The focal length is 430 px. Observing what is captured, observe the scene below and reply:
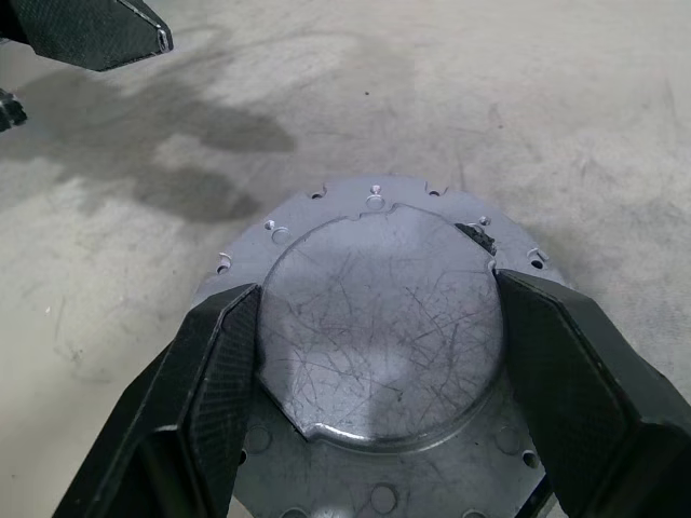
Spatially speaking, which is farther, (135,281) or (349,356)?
(135,281)

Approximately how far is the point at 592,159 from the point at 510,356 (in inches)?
4.02

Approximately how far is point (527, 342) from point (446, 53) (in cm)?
16.8

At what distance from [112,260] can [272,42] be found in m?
0.15

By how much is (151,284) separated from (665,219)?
0.583 ft

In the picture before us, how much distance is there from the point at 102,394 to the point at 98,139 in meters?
0.14

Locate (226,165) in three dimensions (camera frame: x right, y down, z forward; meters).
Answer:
(-0.051, -0.041, 0.186)

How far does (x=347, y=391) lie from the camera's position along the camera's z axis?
3.34 inches

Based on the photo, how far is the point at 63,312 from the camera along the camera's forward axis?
0.16m

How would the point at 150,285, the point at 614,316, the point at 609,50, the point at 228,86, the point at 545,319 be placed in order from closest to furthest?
the point at 545,319, the point at 614,316, the point at 150,285, the point at 609,50, the point at 228,86

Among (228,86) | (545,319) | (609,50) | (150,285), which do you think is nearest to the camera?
(545,319)

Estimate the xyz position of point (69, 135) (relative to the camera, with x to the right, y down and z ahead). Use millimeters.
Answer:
(-144, -65, 222)

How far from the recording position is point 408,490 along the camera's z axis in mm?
80

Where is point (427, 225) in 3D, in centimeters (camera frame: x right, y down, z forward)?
(2.1, -0.8, 10.5)

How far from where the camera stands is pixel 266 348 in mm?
92

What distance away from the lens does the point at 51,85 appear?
10.15 inches

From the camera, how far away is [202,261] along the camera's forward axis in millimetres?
158

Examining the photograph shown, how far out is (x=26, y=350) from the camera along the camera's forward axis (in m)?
0.15

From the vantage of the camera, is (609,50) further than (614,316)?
Yes

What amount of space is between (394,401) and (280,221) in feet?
0.19

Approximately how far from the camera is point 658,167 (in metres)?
0.15

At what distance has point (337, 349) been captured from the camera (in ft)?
0.29

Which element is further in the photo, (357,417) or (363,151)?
(363,151)
